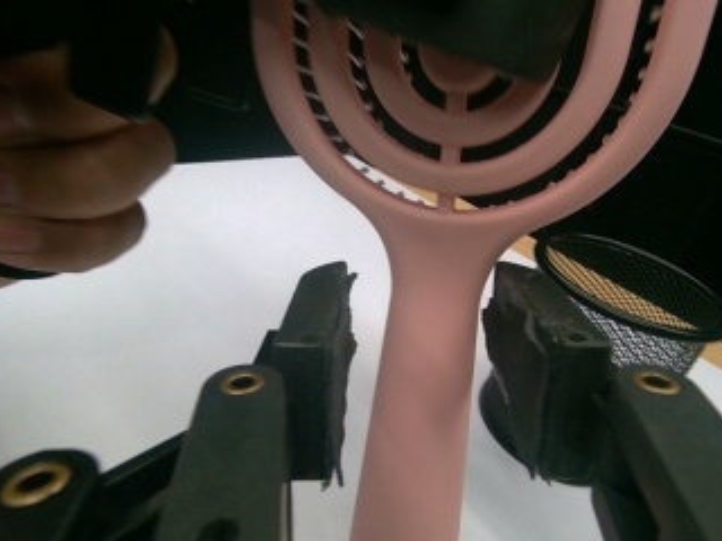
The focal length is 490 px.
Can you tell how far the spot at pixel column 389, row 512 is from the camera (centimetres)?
9 cm
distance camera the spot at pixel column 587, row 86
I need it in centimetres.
9 cm
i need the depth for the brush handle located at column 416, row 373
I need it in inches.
3 in
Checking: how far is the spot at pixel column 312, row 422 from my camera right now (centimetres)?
9 cm
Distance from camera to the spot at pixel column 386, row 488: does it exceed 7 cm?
yes
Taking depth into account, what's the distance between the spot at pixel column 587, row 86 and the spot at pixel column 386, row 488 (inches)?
3 in
